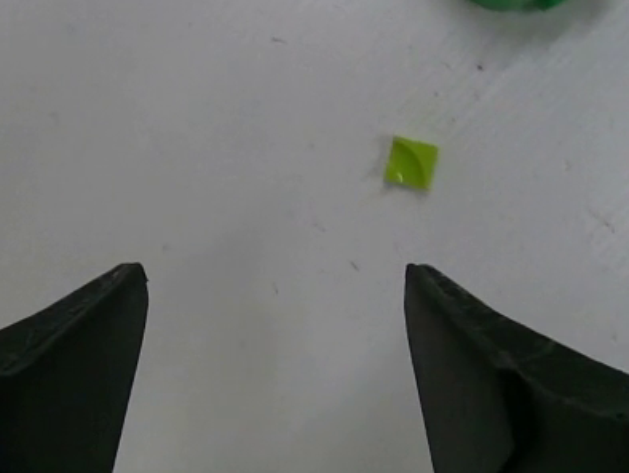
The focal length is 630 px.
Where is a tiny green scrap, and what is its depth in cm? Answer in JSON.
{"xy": [412, 160], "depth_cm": 22.1}
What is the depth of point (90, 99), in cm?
24.3
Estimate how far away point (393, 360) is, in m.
0.24
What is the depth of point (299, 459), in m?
0.25
